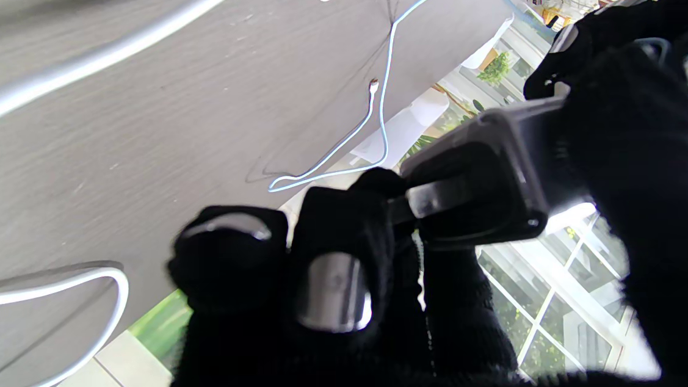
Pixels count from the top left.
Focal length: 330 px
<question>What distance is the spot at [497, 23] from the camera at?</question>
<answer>758 mm.</answer>
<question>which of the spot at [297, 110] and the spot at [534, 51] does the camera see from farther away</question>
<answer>The spot at [534, 51].</answer>
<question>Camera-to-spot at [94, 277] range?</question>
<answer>247 mm.</answer>
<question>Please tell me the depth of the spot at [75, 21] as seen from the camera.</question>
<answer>121 mm.</answer>
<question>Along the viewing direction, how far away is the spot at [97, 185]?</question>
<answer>193 mm.</answer>
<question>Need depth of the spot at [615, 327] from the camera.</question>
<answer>653 mm.</answer>
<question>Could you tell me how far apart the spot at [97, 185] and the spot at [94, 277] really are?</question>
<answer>93 mm.</answer>
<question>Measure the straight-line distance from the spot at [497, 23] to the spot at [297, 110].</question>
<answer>684 mm.</answer>
